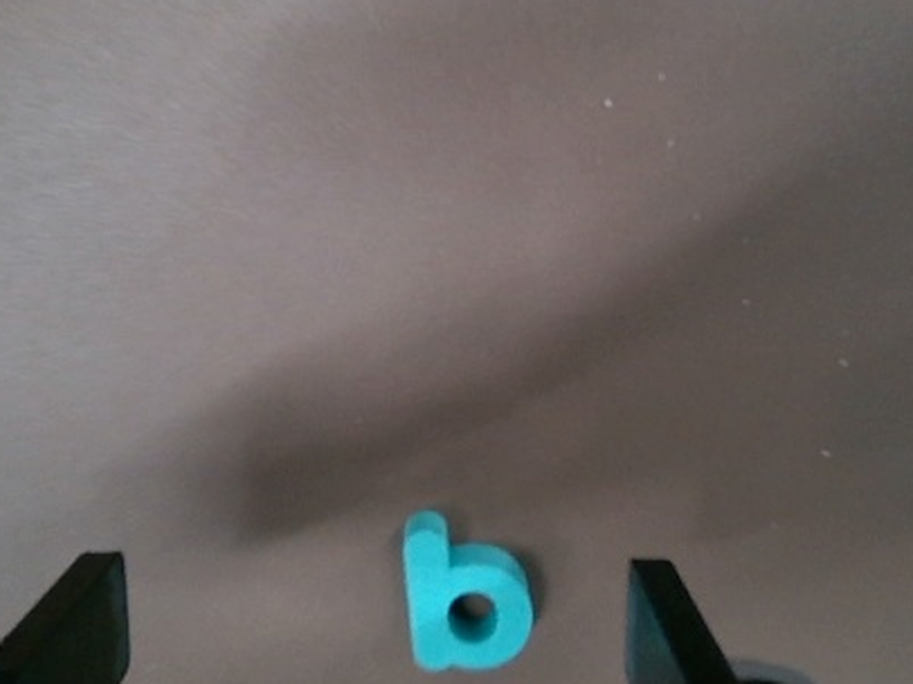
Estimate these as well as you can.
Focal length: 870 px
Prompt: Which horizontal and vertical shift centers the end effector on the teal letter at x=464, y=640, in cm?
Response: right by 1.5 centimeters, down by 1.7 centimeters

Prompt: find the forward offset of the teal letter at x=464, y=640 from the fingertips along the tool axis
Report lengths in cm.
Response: 0.8 centimeters

